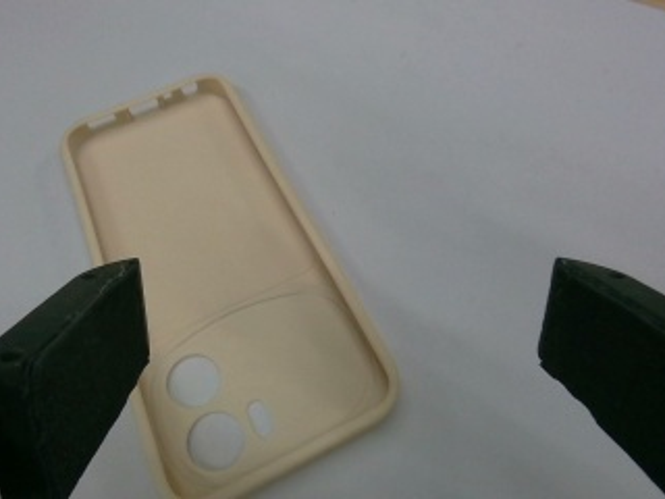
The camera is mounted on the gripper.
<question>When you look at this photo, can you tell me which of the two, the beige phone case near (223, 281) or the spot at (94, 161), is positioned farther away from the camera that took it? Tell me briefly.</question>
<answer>Farther: the spot at (94, 161)</answer>
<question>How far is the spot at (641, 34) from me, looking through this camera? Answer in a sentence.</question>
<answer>I'd estimate 9.3 inches.</answer>
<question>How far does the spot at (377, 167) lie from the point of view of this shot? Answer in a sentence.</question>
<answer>I'd estimate 7.7 inches.</answer>
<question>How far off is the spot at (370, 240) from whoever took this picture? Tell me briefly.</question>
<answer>Looks like 7.0 inches.</answer>
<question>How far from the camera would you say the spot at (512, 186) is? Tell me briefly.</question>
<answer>Estimated at 7.5 inches.</answer>
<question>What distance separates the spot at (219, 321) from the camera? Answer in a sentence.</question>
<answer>That's 6.4 inches.</answer>
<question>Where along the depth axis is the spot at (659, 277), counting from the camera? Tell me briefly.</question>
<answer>Depth: 6.8 inches.</answer>
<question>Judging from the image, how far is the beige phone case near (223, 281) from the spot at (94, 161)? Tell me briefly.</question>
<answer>Best guess: 3.5 inches.</answer>
